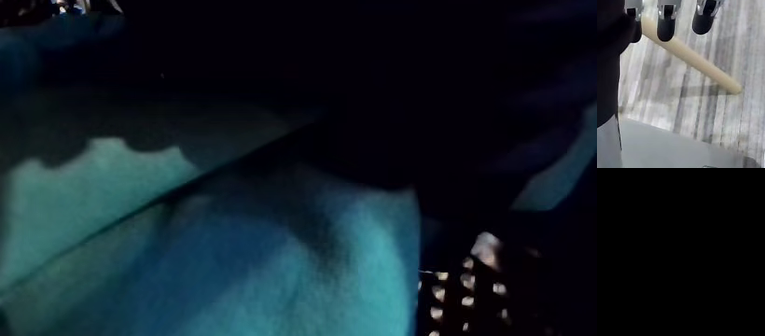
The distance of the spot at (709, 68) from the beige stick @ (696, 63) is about 1.3 inches.
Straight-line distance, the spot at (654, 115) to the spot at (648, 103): 2.2 inches.
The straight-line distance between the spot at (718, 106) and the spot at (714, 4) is 13.3 inches.
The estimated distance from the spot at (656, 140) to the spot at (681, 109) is 11.6 inches.
